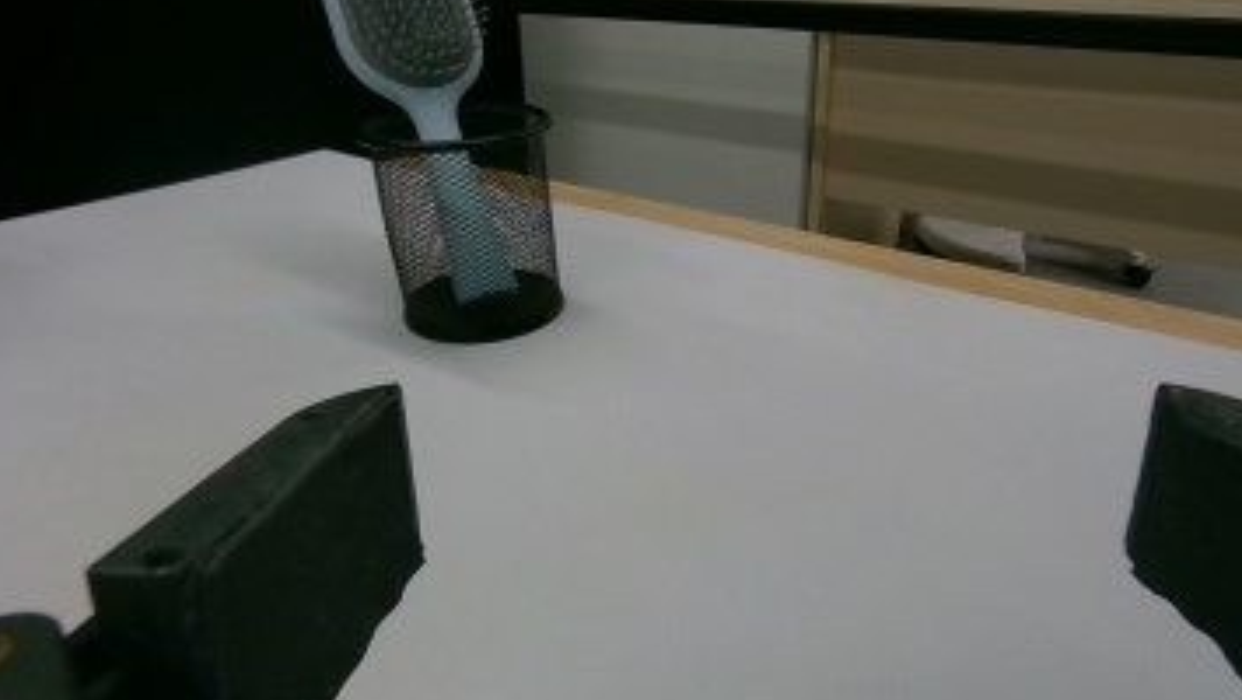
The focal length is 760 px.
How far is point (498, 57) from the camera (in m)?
1.46
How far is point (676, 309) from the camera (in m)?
0.40
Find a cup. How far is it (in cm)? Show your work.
Location: (463, 190)
Edges: (457, 142), (469, 341)
Size in pixels = sqrt((469 - 457)**2 + (341 - 142)**2) = 199 px
Real size ~ 9.5 cm
Depth = focal length * real size / size in pixels = 760 * 9.5 / 199 = 36.3 cm
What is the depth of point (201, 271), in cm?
45.0
